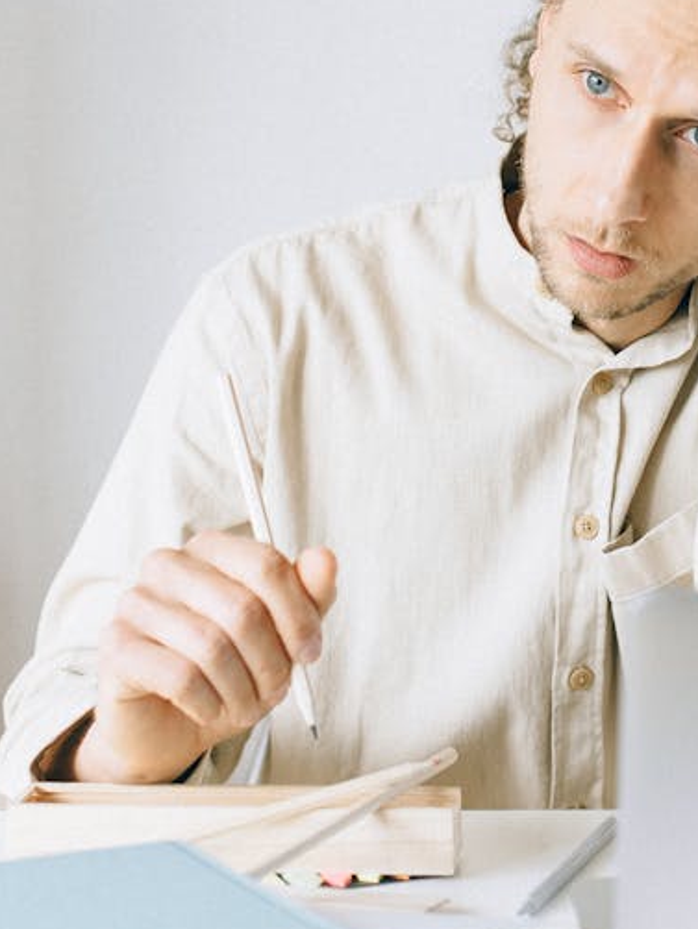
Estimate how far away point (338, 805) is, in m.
0.90
